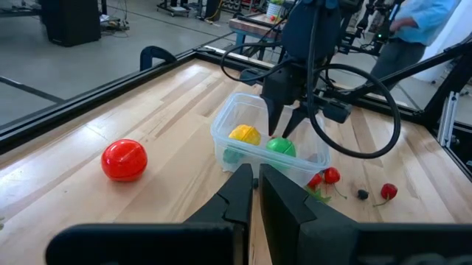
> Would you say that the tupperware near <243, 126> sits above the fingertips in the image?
Yes.
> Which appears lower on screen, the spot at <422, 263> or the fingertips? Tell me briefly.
In the photo, the spot at <422, 263> appears lower than the fingertips.
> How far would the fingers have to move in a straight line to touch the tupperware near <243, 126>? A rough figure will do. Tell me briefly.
Measured at the fingertips, my distance to the tupperware near <243, 126> is 11 in.
